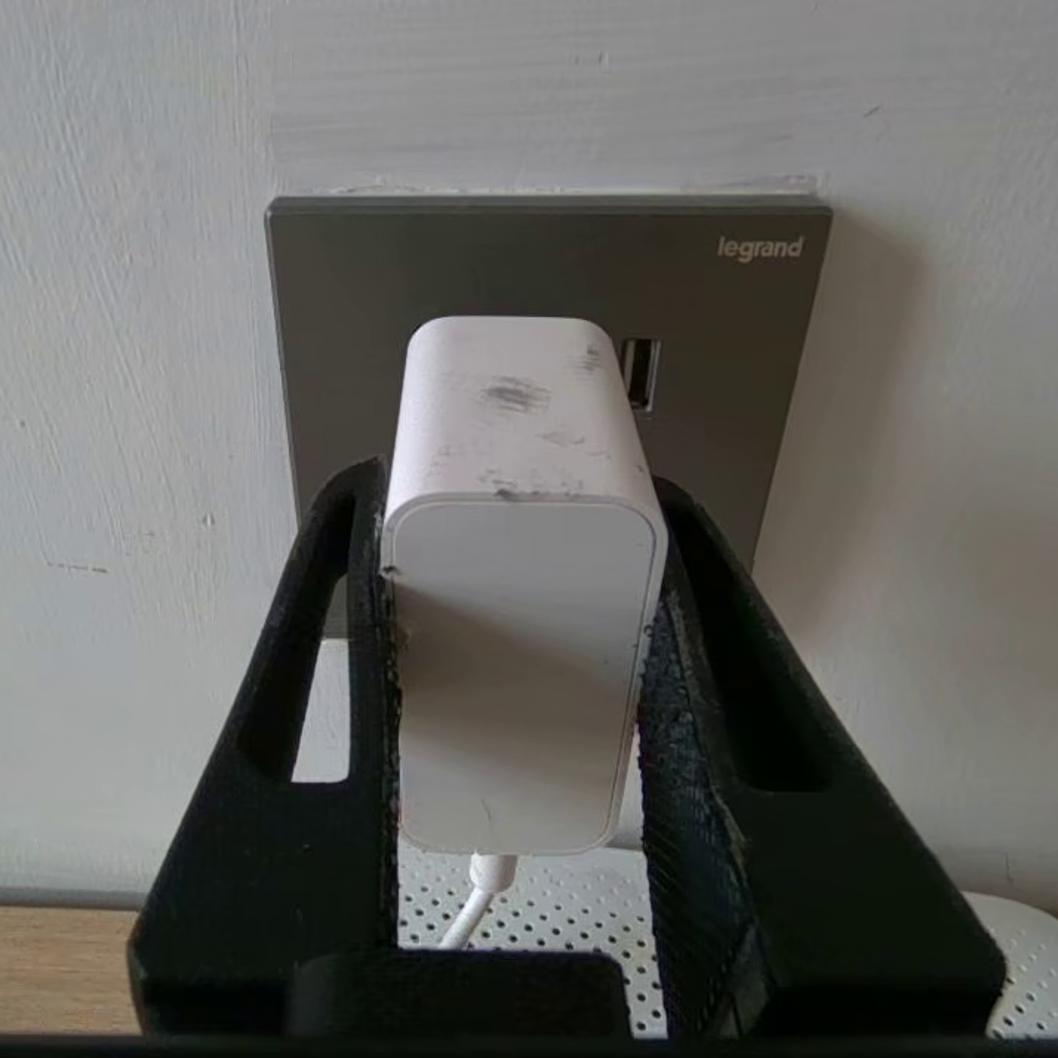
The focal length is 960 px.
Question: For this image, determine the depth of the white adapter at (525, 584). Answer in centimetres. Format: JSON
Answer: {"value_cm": 10.3}

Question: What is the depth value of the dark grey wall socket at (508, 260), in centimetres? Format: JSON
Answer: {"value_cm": 14.3}

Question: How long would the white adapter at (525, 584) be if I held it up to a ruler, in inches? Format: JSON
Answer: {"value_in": 2.9}

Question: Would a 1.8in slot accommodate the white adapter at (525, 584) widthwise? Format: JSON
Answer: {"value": true}

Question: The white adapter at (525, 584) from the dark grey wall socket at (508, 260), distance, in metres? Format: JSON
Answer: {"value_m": 0.062}

